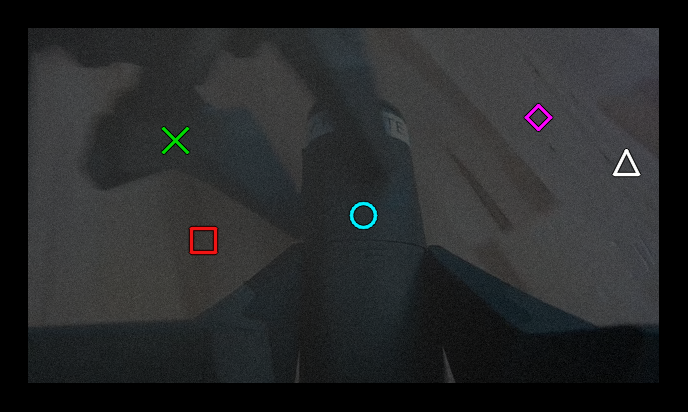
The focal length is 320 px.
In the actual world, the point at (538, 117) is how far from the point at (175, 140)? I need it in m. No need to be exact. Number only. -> 0.18
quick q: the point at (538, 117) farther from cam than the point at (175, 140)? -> Yes.
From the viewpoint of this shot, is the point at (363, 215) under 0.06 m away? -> No.
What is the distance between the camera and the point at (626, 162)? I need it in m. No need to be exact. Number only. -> 0.16
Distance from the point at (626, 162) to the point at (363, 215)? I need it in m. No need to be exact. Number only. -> 0.15
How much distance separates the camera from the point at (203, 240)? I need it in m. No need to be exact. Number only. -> 0.19
